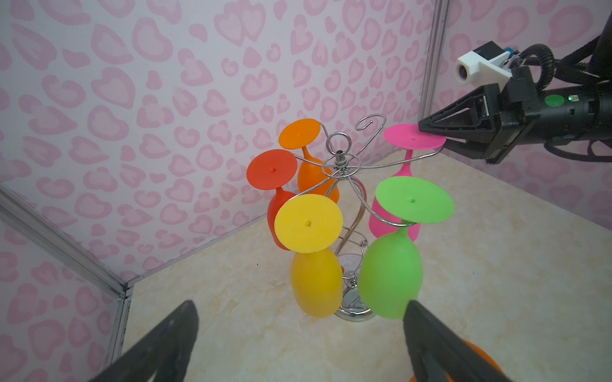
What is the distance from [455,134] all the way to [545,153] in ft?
1.865

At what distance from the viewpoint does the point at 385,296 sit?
0.903 ft

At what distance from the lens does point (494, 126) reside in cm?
24.6

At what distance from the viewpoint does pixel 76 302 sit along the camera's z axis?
20.94 inches

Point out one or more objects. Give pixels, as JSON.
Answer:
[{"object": "wine glass rack", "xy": [341, 162]}]

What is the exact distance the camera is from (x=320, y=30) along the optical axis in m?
0.566

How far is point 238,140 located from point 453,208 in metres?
0.538

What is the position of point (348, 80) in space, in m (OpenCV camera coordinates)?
(0.156, -0.321, 0.662)

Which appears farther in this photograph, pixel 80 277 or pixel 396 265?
pixel 80 277

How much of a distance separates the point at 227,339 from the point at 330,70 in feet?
2.313

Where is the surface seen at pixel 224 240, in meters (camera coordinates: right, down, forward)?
(-0.236, 0.149, 0.693)

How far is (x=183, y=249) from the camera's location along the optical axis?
0.702 metres

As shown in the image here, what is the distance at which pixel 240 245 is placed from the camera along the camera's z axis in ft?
2.185

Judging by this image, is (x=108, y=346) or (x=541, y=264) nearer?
(x=541, y=264)

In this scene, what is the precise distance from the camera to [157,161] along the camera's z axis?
551 mm

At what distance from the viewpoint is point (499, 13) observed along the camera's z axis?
1.827 feet

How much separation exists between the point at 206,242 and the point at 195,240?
34mm

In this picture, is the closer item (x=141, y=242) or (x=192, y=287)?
(x=192, y=287)
